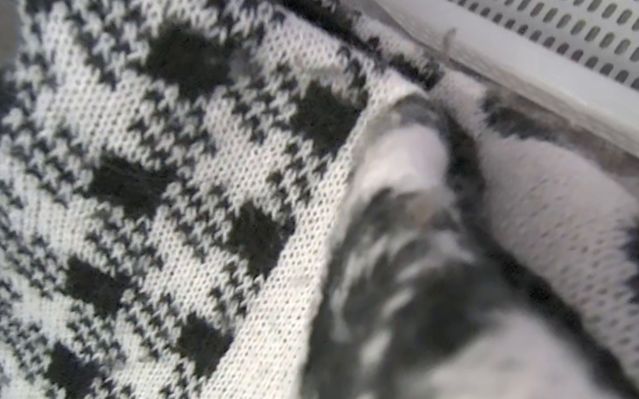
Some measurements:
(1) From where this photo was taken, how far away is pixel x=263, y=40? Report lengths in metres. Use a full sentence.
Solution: From the lens, pixel x=263, y=40 is about 0.149 metres away.
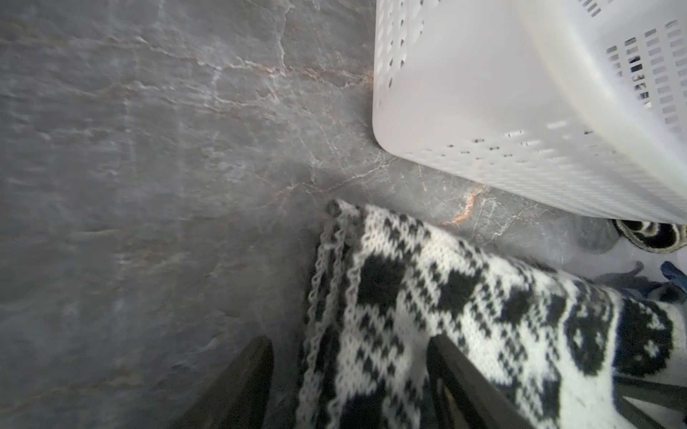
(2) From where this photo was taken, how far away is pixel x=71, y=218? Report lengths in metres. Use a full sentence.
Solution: From the lens, pixel x=71, y=218 is about 0.084 metres away.
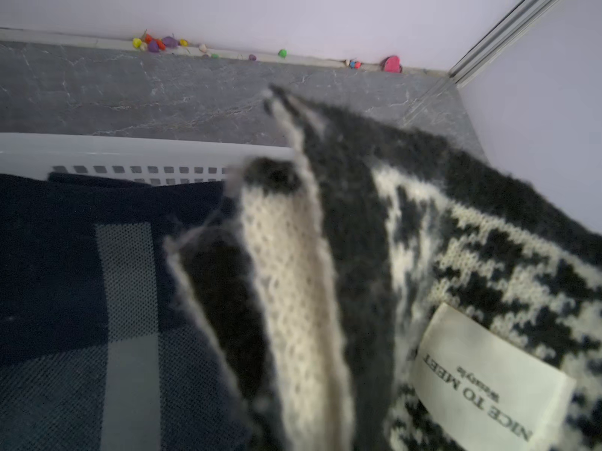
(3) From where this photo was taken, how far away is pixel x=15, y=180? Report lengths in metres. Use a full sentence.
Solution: From the lens, pixel x=15, y=180 is about 0.155 metres away.
